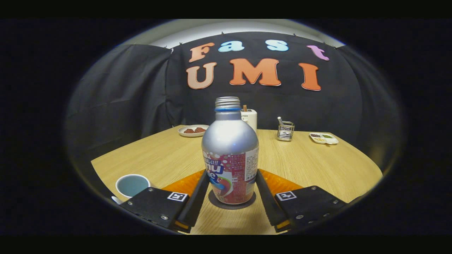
What's the camera depth reading for the small divided dish? In m, please.
Answer:
about 0.433m
What's the camera depth reading for the dark round coaster? In m, please.
Answer:
about 0.160m
What's the camera depth reading for the silver bottle? In m, please.
Answer:
about 0.108m
The silver bottle: how wide? In m, please.
Answer:
about 0.061m
